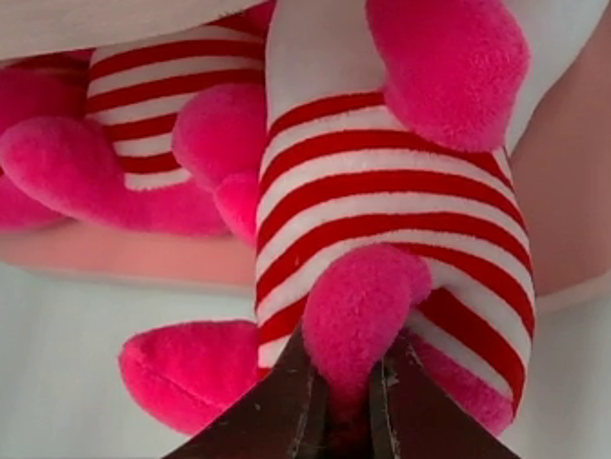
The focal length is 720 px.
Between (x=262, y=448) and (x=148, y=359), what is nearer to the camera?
(x=262, y=448)

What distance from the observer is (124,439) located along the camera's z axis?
312mm

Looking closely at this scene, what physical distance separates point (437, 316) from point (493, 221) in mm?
26

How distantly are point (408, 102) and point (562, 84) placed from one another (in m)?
0.12

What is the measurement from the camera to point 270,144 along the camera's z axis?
17.5 centimetres

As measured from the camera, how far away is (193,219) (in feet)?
0.85

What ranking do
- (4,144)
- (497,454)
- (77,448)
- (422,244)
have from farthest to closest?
1. (77,448)
2. (4,144)
3. (422,244)
4. (497,454)

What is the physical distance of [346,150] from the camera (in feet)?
0.51

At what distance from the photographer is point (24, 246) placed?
35.4cm

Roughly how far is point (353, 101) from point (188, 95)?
0.10m

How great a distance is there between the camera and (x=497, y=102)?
145 mm

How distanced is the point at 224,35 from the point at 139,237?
4.16 inches

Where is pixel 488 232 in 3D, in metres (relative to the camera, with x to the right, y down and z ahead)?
(0.037, 0.001, 0.142)

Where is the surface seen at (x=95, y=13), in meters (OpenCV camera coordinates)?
(-0.031, -0.032, 0.109)

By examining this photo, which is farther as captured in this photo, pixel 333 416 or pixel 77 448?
pixel 77 448

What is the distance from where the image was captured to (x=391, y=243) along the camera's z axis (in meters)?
0.14

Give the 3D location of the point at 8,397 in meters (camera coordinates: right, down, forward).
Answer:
(-0.144, 0.082, 0.360)

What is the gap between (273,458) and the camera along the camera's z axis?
79 millimetres

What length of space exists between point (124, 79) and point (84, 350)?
14.6cm

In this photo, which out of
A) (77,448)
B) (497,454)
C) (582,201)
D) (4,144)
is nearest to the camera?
(497,454)

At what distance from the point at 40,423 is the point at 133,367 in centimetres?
18.7

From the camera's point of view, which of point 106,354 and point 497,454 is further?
point 106,354

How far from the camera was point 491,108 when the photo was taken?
14.5cm
